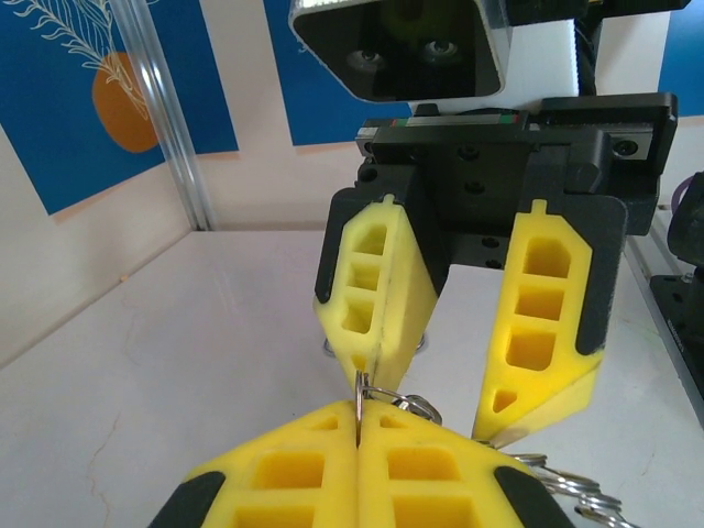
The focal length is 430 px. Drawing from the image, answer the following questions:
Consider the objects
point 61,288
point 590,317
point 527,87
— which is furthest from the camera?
point 61,288

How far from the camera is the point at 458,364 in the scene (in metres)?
0.404

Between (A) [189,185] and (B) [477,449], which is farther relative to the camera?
(A) [189,185]

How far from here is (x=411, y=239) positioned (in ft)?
0.458

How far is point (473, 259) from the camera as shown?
0.172m

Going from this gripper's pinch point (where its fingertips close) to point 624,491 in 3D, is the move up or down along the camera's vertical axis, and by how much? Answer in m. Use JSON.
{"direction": "down", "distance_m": 0.113}

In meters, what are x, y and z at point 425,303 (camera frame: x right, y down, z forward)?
(0.026, 0.014, 0.157)

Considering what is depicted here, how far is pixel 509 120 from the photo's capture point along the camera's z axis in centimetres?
12.9

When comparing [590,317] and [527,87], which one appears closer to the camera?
[590,317]

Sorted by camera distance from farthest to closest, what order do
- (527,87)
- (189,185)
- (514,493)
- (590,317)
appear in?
(189,185), (527,87), (590,317), (514,493)

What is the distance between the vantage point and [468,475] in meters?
0.063

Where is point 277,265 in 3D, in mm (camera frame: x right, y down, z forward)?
(-111, 3, 644)

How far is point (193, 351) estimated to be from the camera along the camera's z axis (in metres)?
0.488

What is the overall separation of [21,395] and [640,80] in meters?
0.832

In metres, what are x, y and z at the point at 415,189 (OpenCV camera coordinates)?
(0.020, -0.024, 0.139)

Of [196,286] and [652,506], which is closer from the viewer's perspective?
[652,506]

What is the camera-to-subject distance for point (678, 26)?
52.0cm

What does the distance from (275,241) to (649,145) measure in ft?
2.100

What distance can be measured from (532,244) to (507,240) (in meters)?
0.046

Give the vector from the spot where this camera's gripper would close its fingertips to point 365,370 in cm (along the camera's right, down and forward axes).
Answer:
(0.2, -0.4, 3.0)

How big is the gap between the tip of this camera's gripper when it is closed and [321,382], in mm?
330

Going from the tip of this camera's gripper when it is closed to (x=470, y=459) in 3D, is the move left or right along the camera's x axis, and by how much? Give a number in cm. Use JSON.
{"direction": "right", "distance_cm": 1.7}

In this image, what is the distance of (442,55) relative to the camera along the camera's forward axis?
0.094 meters

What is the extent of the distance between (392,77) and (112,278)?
72.0 cm

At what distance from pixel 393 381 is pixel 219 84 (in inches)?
29.31

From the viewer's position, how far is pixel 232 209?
33.88 inches

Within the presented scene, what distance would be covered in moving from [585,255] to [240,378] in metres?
0.389
